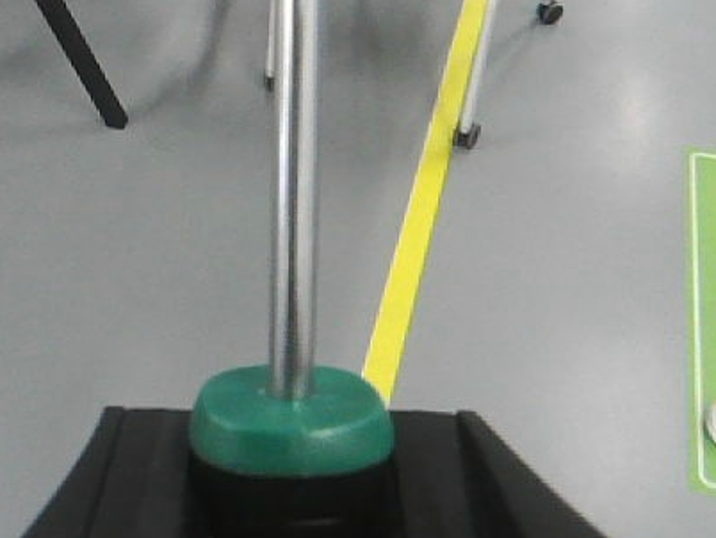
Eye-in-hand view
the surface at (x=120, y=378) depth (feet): 4.6
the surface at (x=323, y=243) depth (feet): 5.3
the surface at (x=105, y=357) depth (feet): 4.7
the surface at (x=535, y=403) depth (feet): 4.7
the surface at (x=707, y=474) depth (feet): 4.5
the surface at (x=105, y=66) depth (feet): 6.4
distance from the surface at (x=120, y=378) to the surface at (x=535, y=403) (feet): 2.2
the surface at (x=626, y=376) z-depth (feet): 4.8
